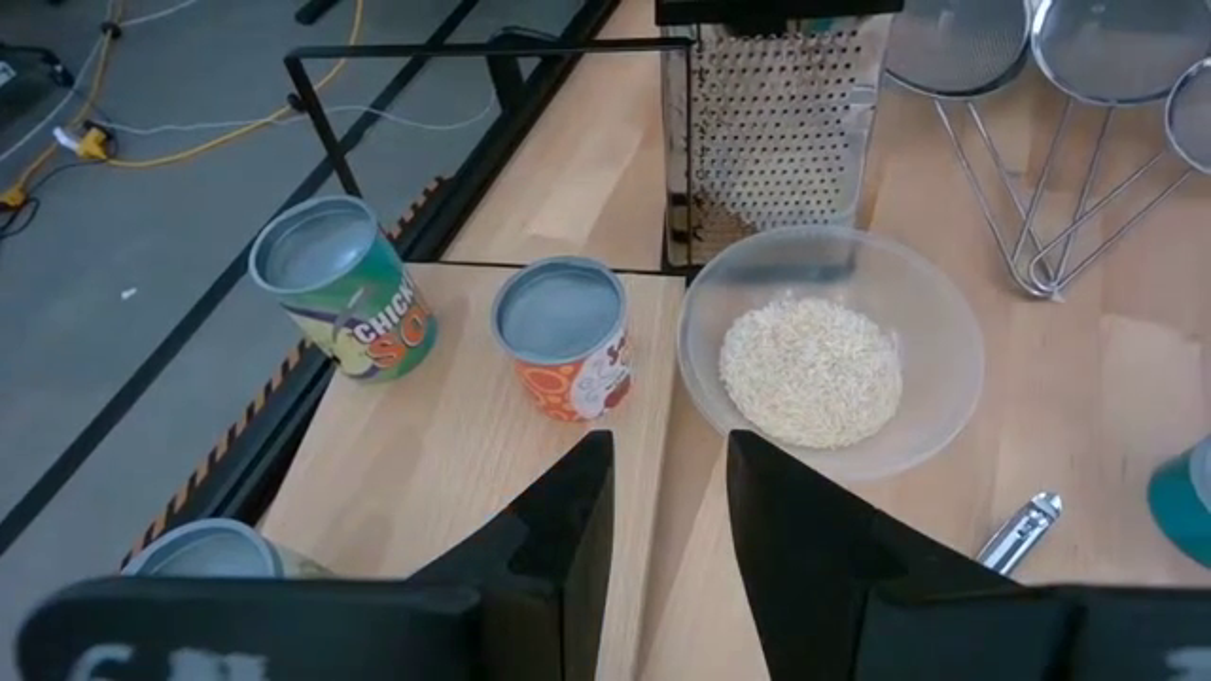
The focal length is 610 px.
Moving the bowl seen at (842,265) which way, left or right, would make it less off-centre in the picture?
1: right
2: left
2: left
Where, left or right, would the bowl seen at (842,265) be in a top-bottom flipped copy of the picture?
1: left
2: right
2: right
